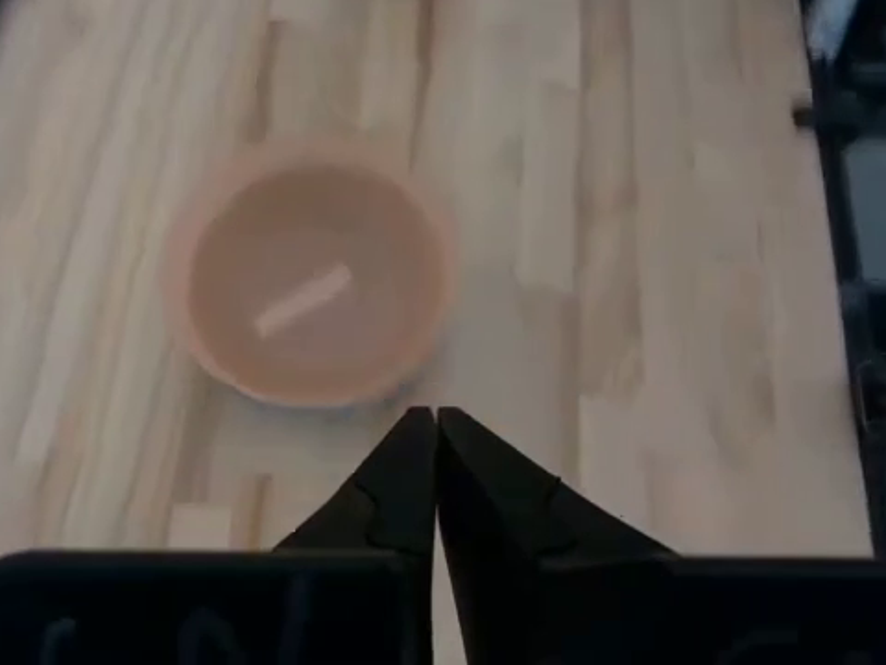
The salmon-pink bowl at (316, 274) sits 0.336 m from the gripper's fingertips.
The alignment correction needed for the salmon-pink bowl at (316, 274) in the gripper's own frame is 0.063 m left and 0.049 m down.
